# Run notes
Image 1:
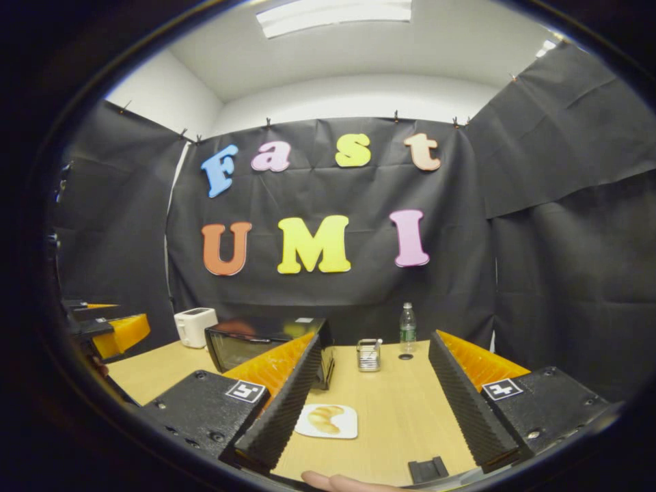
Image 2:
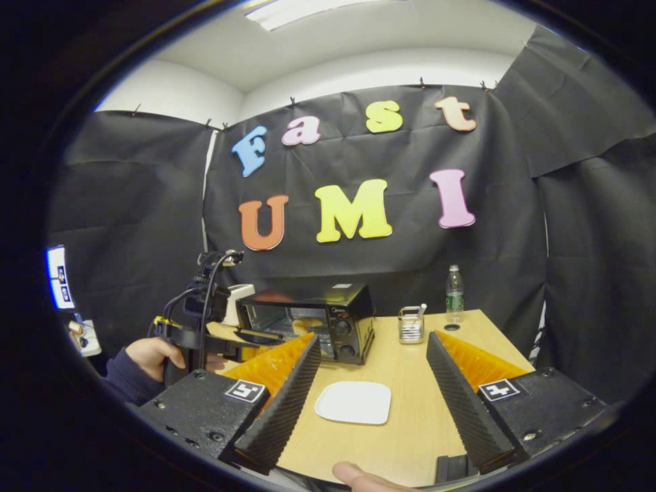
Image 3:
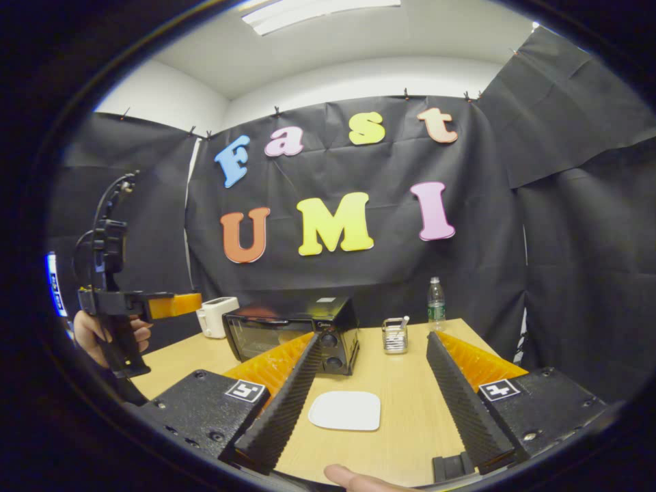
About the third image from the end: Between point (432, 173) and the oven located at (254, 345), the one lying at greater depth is point (432, 173).
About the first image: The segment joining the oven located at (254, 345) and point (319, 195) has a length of 0.888m.
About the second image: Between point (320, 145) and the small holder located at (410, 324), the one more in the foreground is the small holder located at (410, 324).
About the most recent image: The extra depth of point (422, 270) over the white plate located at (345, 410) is 0.557m.
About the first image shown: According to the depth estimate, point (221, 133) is 1.566m from the camera.
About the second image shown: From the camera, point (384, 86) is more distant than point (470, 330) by 0.568m.
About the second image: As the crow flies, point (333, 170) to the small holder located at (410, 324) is 0.898m.
